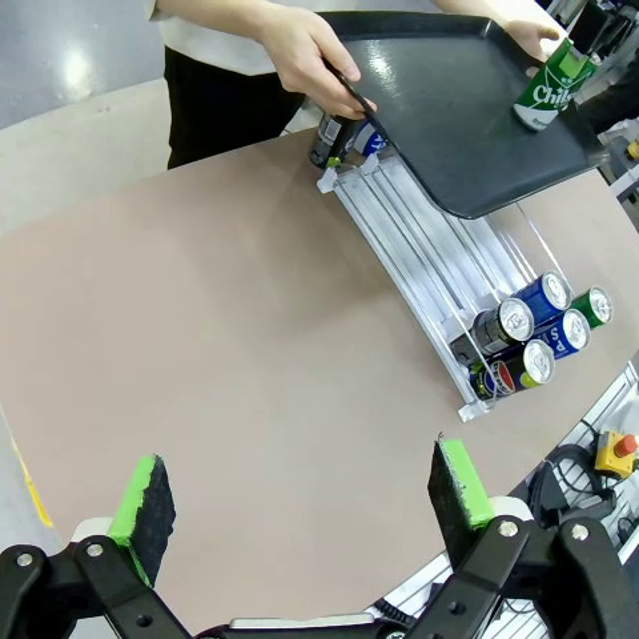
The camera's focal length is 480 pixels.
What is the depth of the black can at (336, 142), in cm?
64.4
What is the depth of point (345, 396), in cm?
56.2
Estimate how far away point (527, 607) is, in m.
0.647
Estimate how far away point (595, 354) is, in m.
0.679
